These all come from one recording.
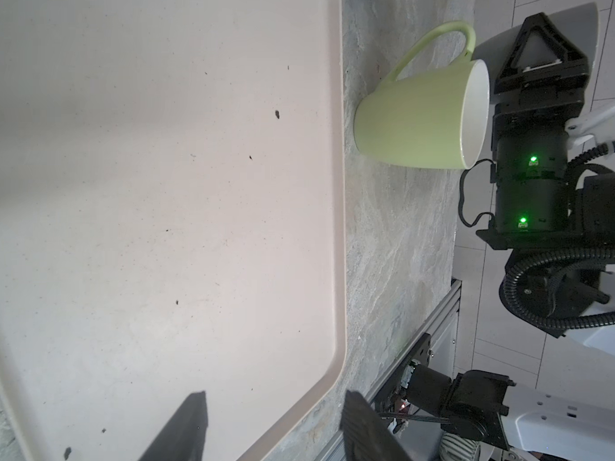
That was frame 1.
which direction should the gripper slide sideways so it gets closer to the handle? Right
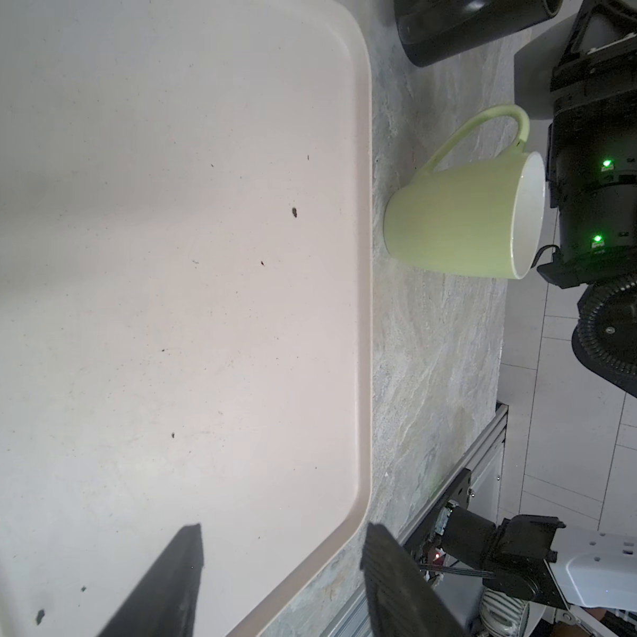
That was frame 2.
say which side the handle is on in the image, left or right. Right
